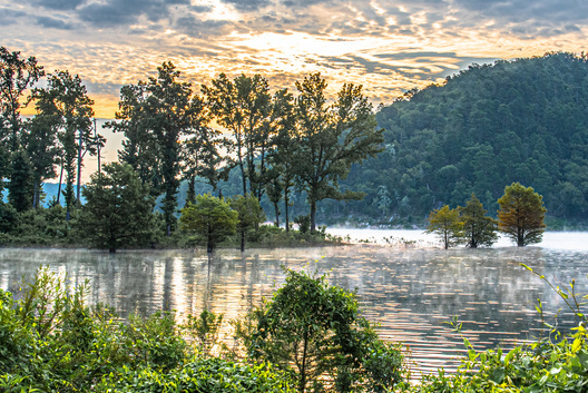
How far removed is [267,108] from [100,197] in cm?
2325

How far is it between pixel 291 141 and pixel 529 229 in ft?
78.5

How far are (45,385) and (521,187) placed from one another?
4847 centimetres

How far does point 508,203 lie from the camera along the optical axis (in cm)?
5074

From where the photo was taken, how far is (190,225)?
44.2m

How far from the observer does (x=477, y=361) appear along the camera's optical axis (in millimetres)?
3969

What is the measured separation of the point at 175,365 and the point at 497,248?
4628 centimetres

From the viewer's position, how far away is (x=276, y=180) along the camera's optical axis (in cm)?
6333

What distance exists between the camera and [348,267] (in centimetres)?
3407

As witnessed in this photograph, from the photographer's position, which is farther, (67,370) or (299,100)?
(299,100)

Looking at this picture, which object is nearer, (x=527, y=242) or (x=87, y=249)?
(x=87, y=249)

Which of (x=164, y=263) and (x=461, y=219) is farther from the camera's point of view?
(x=461, y=219)

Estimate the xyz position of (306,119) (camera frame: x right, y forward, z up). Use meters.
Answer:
(1.33, 62.43, 7.66)

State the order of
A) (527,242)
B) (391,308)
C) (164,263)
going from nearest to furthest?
(391,308) < (164,263) < (527,242)

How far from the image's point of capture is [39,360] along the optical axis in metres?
6.23

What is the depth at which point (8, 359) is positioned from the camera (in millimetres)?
5912

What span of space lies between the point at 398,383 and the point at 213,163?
2199 inches

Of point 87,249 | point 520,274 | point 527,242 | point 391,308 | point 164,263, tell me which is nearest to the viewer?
point 391,308

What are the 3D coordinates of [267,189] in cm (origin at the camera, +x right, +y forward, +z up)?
(-261, 6542, 74)

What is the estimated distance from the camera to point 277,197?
63156 millimetres

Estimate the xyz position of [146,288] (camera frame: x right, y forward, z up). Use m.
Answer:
(-5.50, 24.41, -3.44)

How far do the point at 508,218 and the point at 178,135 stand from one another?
1230 inches

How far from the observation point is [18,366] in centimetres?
590
